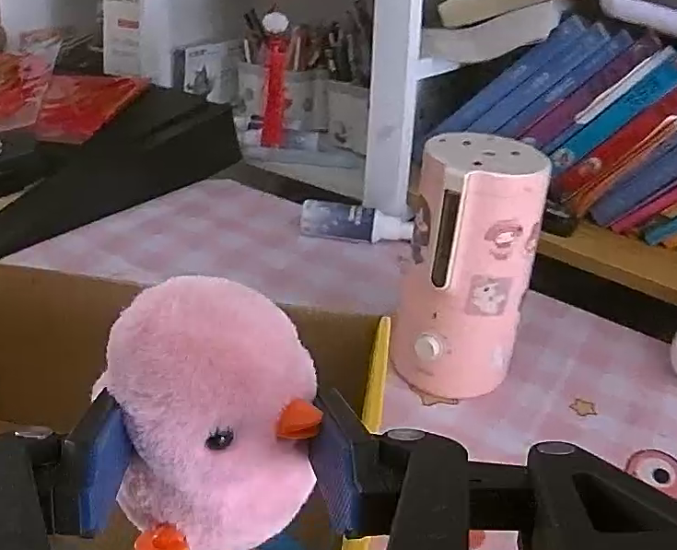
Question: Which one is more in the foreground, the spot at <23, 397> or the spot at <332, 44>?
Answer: the spot at <23, 397>

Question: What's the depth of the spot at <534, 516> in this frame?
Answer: 0.084 meters

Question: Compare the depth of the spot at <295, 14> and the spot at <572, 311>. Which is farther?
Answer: the spot at <295, 14>

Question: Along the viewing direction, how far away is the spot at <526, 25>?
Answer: 0.563 meters

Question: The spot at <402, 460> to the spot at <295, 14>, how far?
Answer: 0.958 meters

